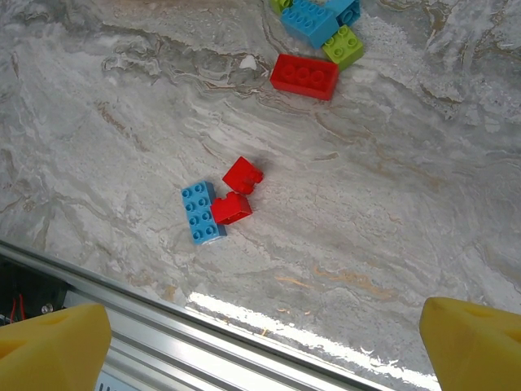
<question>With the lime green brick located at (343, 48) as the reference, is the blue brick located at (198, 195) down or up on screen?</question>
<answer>down</answer>
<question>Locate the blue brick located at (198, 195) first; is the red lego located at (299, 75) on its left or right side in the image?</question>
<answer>right</answer>
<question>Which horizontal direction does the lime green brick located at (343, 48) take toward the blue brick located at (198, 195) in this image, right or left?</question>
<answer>left</answer>
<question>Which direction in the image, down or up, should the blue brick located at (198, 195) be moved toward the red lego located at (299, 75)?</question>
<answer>up</answer>
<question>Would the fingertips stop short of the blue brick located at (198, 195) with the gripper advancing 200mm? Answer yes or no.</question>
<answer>yes</answer>
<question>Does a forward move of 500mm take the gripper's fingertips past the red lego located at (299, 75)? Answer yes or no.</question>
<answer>yes</answer>
